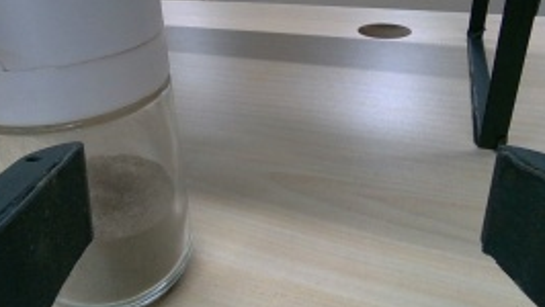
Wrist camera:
Checking: how far is the shaker at pixel (56,91) from my camera right now, in centimetres? 12.5
In terms of depth, which comes first from the camera: pixel (232,185) or pixel (490,25)? pixel (232,185)
Estimate the distance between the camera and pixel (115,168). Give it in centimetres. 14.8
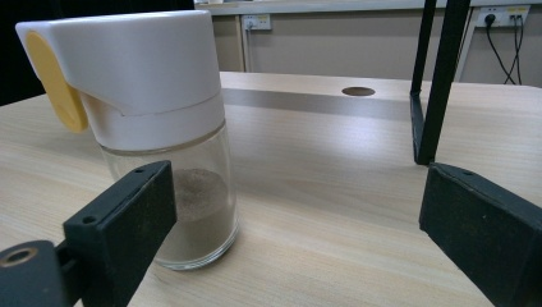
Checking: how far is pixel (336,32) from my camera right now, in centimetres? 135.1
In terms of depth, which comes first from the camera: the shaker at pixel (150,128) or pixel (35,169)? shaker at pixel (150,128)
Estimate the distance between the camera and pixel (266,37). Give it in centimetres. 151.7
